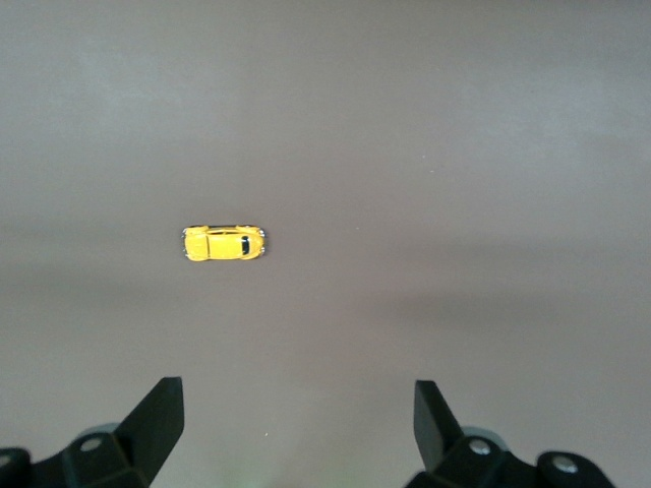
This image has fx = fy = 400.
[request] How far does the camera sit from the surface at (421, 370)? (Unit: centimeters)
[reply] about 59.5 centimeters
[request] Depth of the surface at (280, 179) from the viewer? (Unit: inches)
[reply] about 20.8 inches
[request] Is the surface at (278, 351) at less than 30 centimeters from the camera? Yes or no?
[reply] no
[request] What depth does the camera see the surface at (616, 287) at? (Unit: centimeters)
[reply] about 56.6 centimeters
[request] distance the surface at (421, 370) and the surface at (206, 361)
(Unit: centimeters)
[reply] about 32.3 centimeters
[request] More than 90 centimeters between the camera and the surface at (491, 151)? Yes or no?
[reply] no
